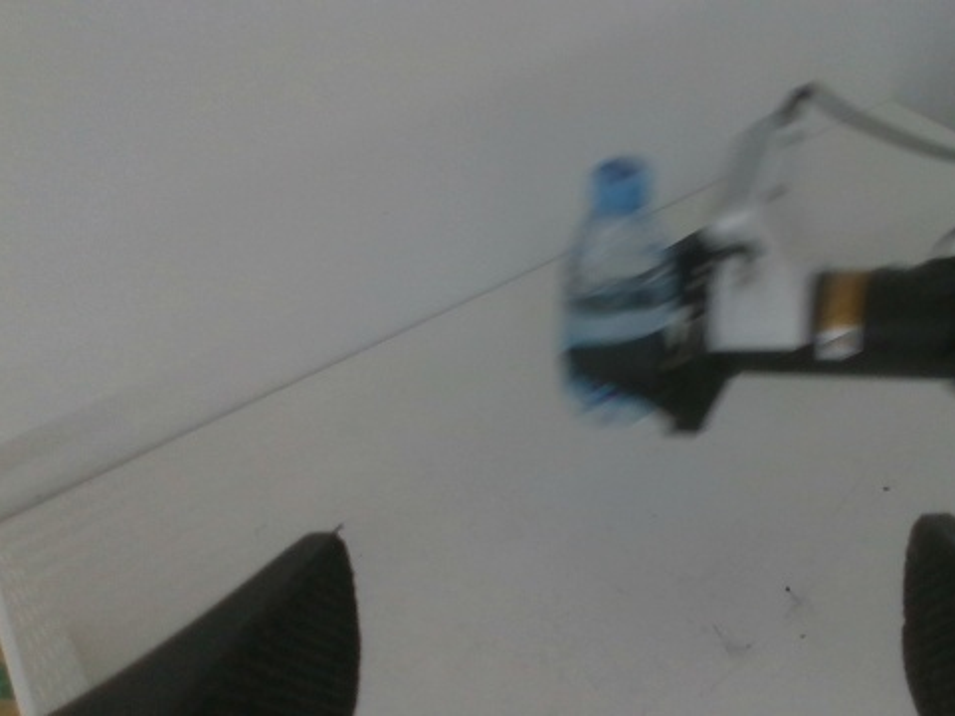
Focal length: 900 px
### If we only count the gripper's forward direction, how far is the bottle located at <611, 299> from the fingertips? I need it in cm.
35.2

